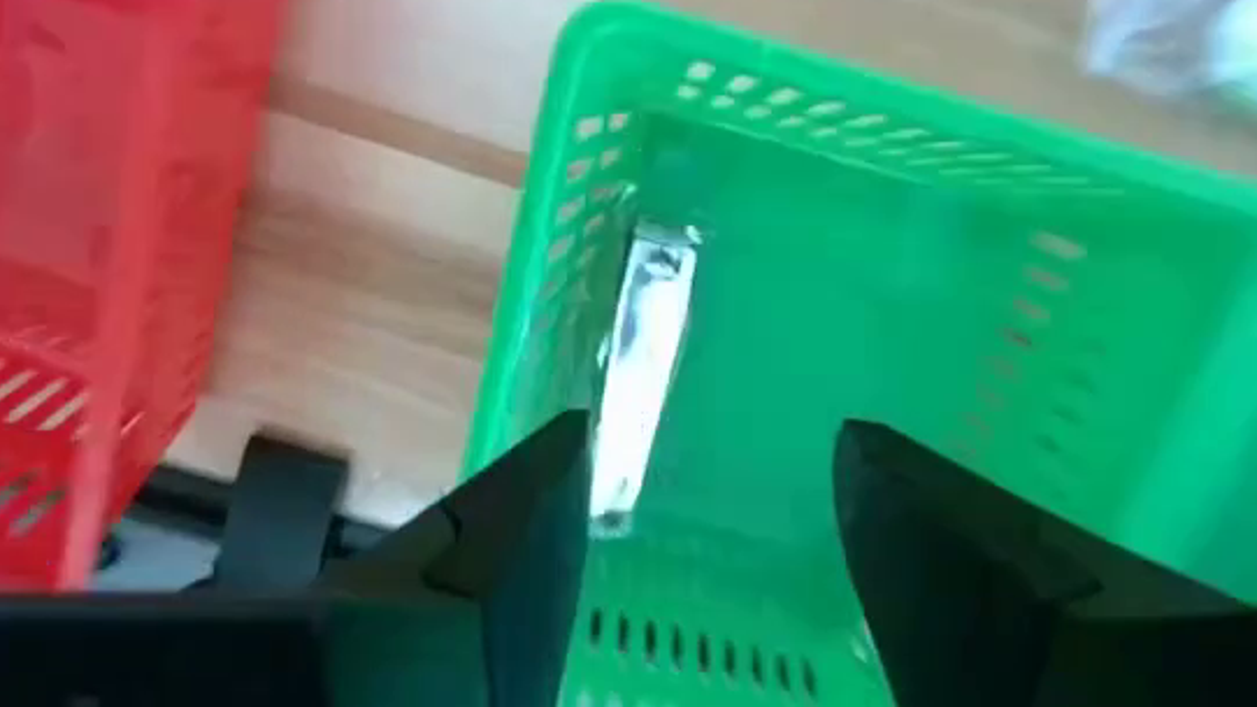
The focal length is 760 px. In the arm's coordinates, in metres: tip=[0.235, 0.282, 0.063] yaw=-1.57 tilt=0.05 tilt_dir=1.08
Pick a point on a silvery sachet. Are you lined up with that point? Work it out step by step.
Silvery sachet: at (647, 356)
Where the gripper would land: (701, 294)
Error right in the picture ≈ -0.012 m
Error up in the picture ≈ -0.013 m
Picture right, in the arm's axes = (cos(yaw), sin(yaw)) = (cos(-1.57), sin(-1.57)) = (0.001, -1.000)
Picture up, in the arm's axes = (-sin(yaw), cos(yaw)) = (1.000, 0.001)
Move = error right × picture right + error up × picture up = -0.012 × (0.001, -1.000) + (-0.013) × (1.000, 0.001) = (-0.013, 0.012) m
Goal = tip + move = (0.235, 0.282) + (-0.013, 0.012) = (0.222, 0.294) m
Distance to move = √((-0.013)² + 0.012²) = 0.018 m
Lined up (within 0.02 m)? 0.018 < 0.02, so yes
